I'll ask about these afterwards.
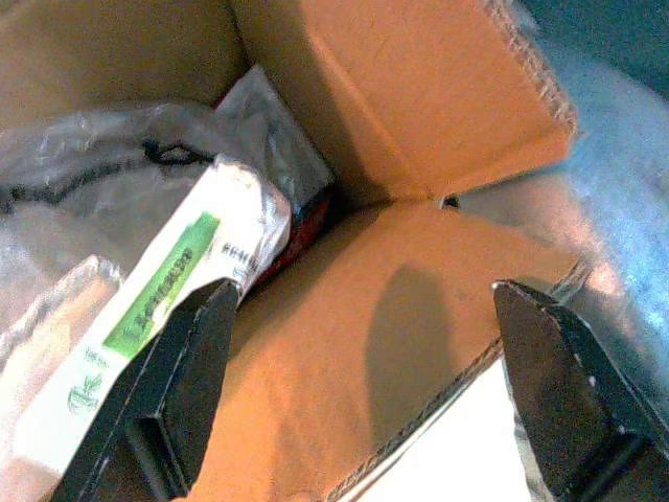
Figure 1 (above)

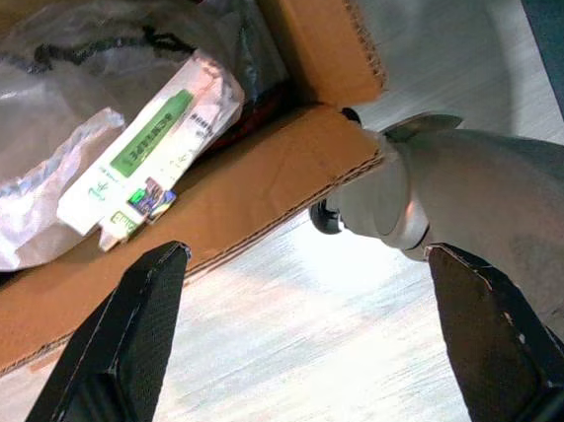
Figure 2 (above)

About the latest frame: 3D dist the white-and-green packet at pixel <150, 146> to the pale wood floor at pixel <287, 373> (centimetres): 54.7
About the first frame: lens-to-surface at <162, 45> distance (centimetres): 26.3
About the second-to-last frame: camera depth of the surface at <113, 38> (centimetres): 23.3
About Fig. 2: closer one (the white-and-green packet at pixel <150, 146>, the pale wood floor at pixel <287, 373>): white-and-green packet
